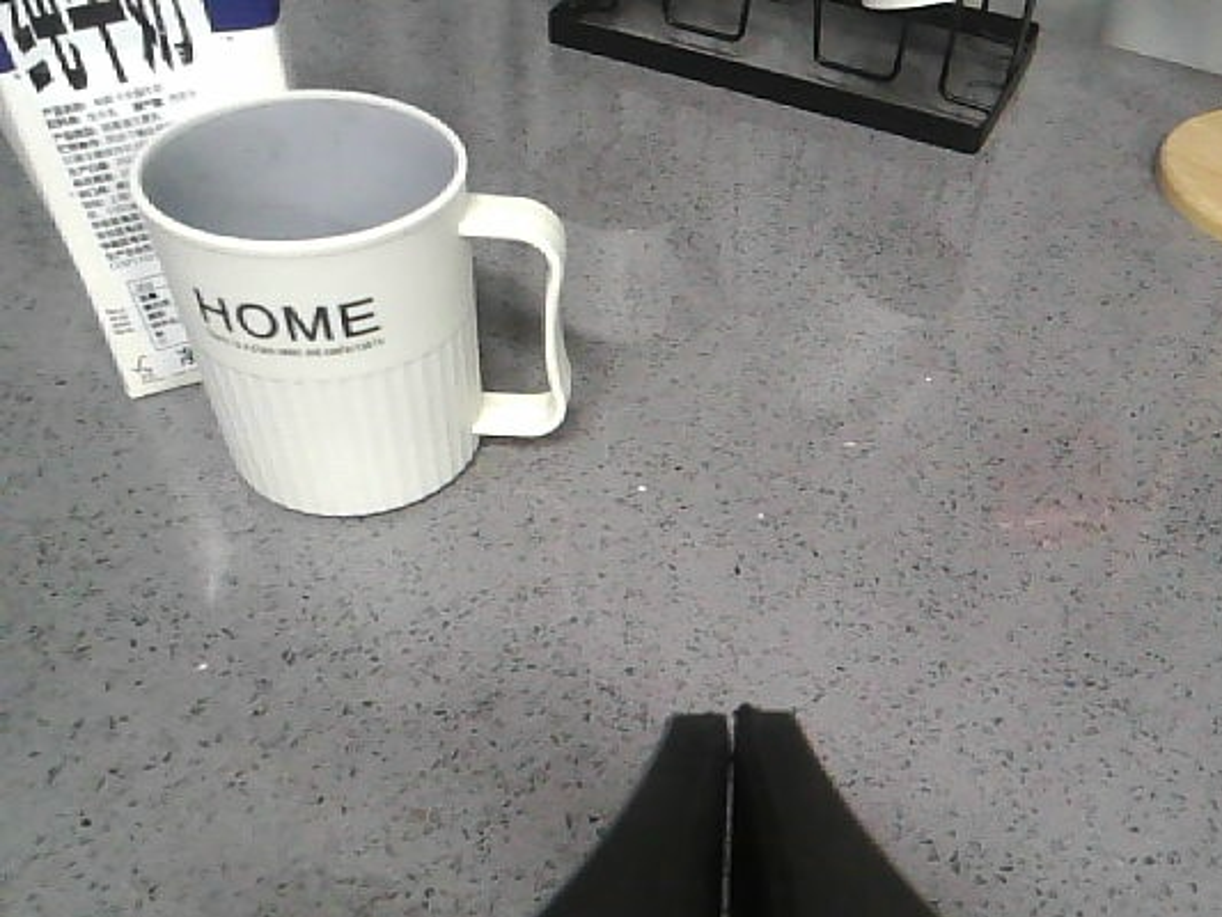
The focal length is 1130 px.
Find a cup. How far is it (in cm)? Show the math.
Pixel: (312, 218)
Endpoints: (303, 93), (448, 480)
Apparent size = sqrt((448 - 303)**2 + (480 - 93)**2) = 413 px
Actual size ~ 11.8 cm
Distance from the camera = focal length * actual size / apparent size = 1130 * 11.8 / 413 = 32.3 cm
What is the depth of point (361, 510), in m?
0.336
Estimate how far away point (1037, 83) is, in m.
0.581
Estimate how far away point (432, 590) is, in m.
0.324
